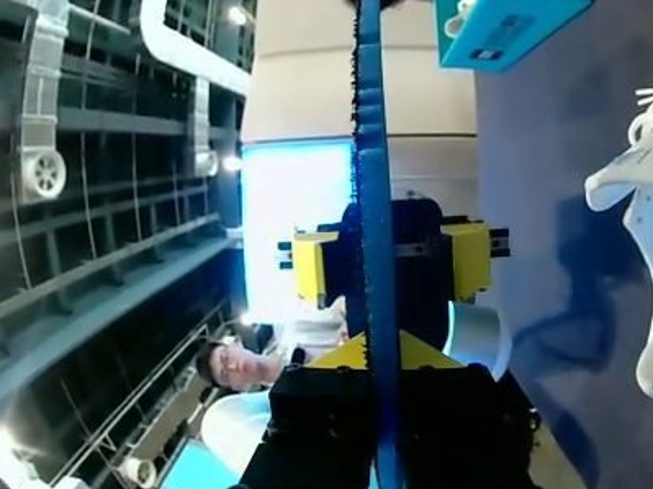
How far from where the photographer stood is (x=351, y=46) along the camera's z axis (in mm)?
1989

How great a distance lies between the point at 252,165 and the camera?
191.1 cm

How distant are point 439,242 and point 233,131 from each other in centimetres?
753.2

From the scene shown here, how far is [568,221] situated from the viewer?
40.1 cm

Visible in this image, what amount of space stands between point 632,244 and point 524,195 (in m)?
0.32

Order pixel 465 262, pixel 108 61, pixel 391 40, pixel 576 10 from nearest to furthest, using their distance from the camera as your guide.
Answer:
pixel 465 262 < pixel 576 10 < pixel 391 40 < pixel 108 61

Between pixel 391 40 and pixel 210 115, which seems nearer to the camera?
pixel 391 40

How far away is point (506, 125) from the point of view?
609 mm

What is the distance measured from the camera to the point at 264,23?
204.7cm

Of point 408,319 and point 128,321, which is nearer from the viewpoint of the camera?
point 408,319

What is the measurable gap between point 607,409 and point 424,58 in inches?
85.92

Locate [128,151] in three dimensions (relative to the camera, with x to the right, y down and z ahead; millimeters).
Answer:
(-3595, -1505, 5256)

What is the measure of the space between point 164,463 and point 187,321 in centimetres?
342.5

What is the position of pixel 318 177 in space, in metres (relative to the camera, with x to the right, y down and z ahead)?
(-0.049, -0.367, 1.874)

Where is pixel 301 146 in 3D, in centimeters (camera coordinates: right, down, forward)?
(-14.5, -53.9, 186.1)

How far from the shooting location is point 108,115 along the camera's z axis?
4507mm

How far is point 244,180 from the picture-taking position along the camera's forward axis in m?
1.93

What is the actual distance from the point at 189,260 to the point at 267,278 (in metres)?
5.17

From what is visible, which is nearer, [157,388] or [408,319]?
[408,319]

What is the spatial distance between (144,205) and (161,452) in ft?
16.97

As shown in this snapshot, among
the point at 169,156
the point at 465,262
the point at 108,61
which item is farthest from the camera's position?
the point at 169,156

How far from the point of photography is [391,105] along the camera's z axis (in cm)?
195.0

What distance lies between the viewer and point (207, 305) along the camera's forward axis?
771.2 cm
